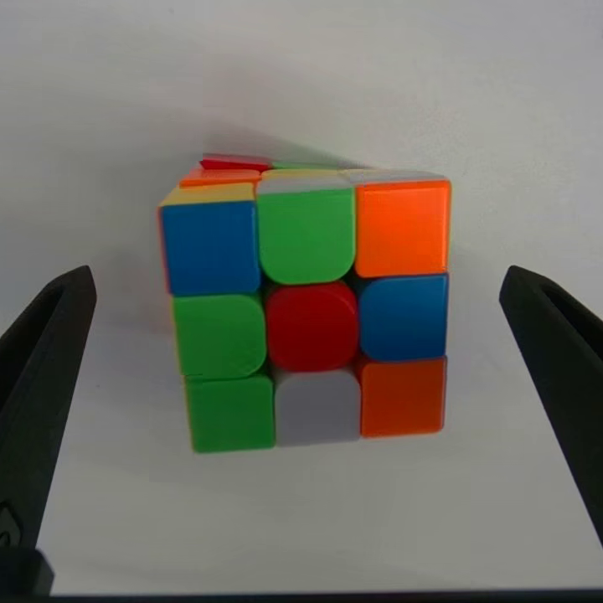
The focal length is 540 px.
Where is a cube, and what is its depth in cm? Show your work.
Location: (317, 396)
Opposite edges: (275, 408), (360, 405)
Apparent size = √((360 - 275)² + (408 - 405)²) = 85 px
True size ≈ 1.8 cm
Depth = focal length × true size / apparent size = 540 × 1.8 / 85 = 11.4 cm
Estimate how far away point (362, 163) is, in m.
0.156
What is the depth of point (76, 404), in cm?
17.7
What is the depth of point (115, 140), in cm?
15.1
